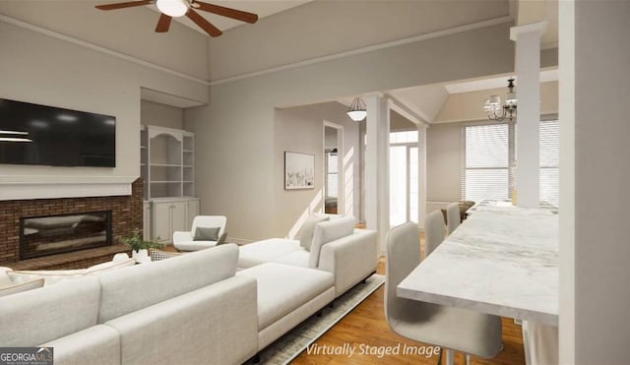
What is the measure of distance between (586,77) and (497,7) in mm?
4405

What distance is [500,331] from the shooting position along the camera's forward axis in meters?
1.31

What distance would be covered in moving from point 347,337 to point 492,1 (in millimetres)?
4115

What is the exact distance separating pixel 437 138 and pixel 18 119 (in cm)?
733

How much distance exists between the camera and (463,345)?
124 cm

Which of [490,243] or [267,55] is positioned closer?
[490,243]

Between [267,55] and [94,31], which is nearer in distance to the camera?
[94,31]

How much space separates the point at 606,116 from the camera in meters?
0.46

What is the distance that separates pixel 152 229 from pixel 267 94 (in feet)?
10.2

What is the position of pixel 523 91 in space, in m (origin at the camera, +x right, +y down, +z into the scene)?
(1.74, -0.76, 2.78)

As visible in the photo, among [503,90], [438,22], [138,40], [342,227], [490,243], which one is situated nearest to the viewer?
[490,243]

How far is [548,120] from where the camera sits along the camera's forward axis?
6535 millimetres

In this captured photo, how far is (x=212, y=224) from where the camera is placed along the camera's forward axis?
483cm

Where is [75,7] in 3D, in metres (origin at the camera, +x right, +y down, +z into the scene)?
(-3.23, -2.36, 4.50)

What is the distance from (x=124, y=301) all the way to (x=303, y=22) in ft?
15.9

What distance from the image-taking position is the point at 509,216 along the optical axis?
205cm

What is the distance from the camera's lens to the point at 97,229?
4902mm

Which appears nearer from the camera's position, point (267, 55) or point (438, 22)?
point (438, 22)

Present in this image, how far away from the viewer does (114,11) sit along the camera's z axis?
16.1 ft

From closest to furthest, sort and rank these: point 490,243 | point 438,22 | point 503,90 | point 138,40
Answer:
point 490,243 → point 438,22 → point 138,40 → point 503,90

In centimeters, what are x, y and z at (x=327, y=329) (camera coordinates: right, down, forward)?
(10, 115, 262)

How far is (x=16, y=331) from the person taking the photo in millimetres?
1182

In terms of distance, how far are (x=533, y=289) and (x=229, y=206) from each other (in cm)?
595
